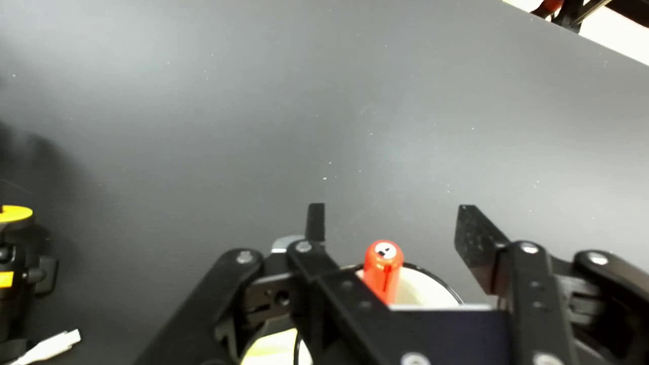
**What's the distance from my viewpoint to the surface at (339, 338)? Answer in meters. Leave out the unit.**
0.087

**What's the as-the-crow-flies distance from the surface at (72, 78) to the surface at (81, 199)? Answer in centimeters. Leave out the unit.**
9.1

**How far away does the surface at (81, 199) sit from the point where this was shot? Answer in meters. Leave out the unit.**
0.261

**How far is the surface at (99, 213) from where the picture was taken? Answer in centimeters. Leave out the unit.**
26.0

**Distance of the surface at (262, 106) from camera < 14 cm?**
No.

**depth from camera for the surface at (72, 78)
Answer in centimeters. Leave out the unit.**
27.5

